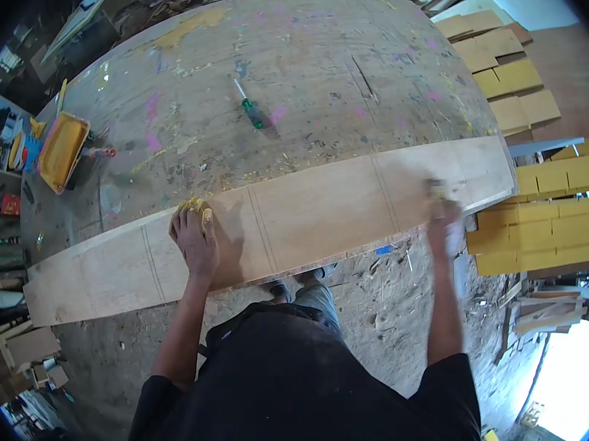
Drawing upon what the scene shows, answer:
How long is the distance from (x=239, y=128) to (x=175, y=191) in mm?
247

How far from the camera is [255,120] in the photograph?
1.833ft

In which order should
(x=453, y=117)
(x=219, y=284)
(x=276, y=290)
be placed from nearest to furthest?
(x=219, y=284), (x=453, y=117), (x=276, y=290)

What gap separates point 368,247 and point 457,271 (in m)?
1.425

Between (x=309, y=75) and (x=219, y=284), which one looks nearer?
(x=219, y=284)

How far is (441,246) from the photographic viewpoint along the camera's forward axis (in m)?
0.432

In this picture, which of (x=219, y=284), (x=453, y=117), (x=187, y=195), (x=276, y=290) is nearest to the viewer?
(x=219, y=284)

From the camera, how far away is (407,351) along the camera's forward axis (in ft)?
4.389

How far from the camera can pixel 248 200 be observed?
0.485 m

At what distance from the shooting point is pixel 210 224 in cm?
43.0

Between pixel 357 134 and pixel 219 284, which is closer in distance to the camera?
pixel 219 284

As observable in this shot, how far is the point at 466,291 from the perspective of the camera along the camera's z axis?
1.417m

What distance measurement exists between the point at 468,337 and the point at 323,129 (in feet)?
6.953

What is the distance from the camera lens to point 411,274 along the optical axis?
1.423m

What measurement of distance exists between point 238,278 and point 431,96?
0.867 m

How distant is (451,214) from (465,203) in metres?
0.144

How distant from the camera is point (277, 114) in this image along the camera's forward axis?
23.22 inches

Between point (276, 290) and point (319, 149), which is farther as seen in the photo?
point (276, 290)

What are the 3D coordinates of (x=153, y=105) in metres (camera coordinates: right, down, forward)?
(-0.468, -0.387, 0.571)

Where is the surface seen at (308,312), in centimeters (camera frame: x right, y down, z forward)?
(3.6, 23.9, 55.5)

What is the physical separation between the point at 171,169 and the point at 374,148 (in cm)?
57.4

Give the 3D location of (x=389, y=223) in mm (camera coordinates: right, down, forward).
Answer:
(218, 7, 487)

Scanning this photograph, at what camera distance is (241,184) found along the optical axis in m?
0.570
